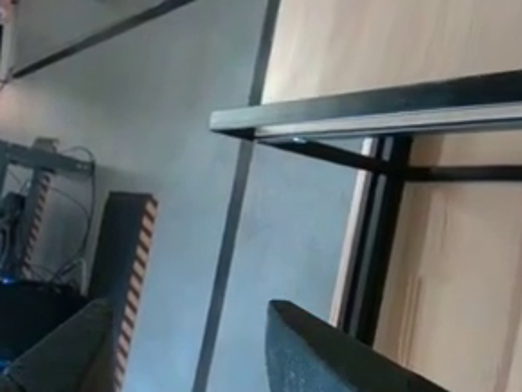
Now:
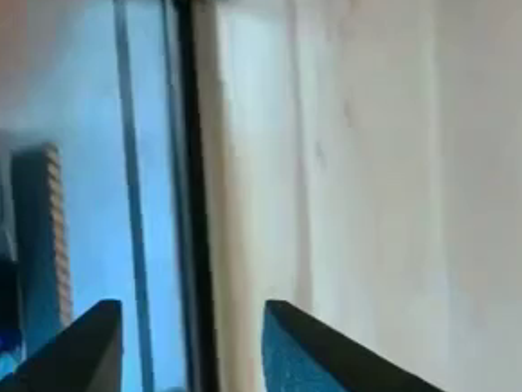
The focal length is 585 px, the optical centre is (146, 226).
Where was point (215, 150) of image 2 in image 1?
[388, 335]
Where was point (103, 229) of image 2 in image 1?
[180, 293]
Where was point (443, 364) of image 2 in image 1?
out of view
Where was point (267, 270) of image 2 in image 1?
out of view
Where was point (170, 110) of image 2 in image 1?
[348, 277]
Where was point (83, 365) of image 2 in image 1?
on the gripper
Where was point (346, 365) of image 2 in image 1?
on the gripper
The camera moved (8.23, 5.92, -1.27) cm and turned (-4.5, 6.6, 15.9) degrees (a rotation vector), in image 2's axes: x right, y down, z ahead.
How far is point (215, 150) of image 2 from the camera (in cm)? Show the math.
Same point in image 1: (388, 335)
Lens distortion: small
Corrected for the turn = (388, 335) rotated by (4.5, -6.6, -15.9) degrees = (325, 227)
Disparity in x = 325 − 215 = 110 px
Pixels from centre = 325 − 146 = 179 px
Depth = (focal length × move right − pixels from centre × move ahead) / disparity = (585 × 8.23 − 179 × (-1.27)) / 110 = (4814.55 − (-227.33)) / 110 = 5041.88 / 110 = 45.8 cm
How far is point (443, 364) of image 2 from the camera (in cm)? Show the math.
Same point in image 1: out of view, so can't triangulate
Estimated depth ≈ 31.4 cm
